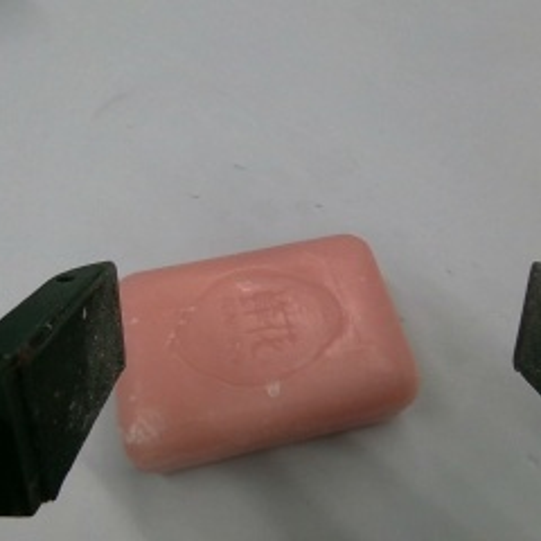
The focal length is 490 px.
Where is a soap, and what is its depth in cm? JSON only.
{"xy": [264, 343], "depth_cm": 12.9}
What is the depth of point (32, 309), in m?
0.078
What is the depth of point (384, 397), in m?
0.127
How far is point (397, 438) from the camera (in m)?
0.141
